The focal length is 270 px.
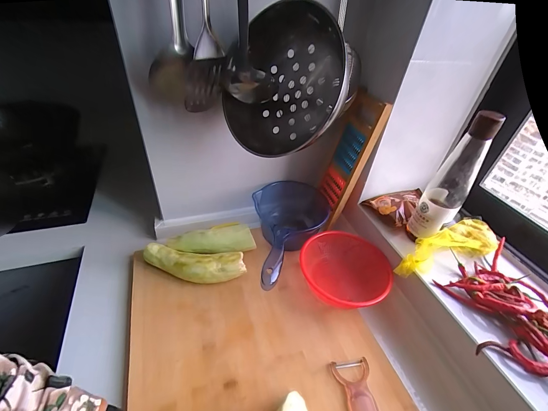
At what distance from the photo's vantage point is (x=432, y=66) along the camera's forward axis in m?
0.460

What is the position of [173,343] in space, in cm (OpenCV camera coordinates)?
(-16.6, 22.8, 44.7)

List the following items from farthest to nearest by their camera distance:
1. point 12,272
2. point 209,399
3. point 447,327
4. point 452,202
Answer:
point 12,272 > point 447,327 > point 452,202 > point 209,399

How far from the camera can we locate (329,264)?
1.938 ft

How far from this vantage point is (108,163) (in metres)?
0.894

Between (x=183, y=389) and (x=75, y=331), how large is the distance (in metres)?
0.361

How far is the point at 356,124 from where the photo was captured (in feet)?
1.910

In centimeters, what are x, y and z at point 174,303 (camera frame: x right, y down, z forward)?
(-18.2, 17.9, 49.5)

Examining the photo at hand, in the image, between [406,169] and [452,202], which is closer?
[452,202]

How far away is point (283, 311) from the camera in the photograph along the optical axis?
510 mm

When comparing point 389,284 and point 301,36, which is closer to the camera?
point 301,36

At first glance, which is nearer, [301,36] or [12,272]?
[301,36]

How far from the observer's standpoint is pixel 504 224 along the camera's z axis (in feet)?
1.871

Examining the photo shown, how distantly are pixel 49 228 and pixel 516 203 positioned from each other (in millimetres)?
1033

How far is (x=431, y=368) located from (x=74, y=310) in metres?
0.782

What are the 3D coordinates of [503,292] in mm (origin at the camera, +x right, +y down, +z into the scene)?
(374, 141, 441)

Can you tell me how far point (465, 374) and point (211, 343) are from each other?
1.615 ft

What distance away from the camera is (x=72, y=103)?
788 millimetres

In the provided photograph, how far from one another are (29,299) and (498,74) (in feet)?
3.883

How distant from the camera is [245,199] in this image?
2.363 feet

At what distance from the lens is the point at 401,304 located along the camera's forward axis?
1.837 ft

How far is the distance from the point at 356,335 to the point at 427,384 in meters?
0.237

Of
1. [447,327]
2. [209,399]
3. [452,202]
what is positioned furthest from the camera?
[447,327]
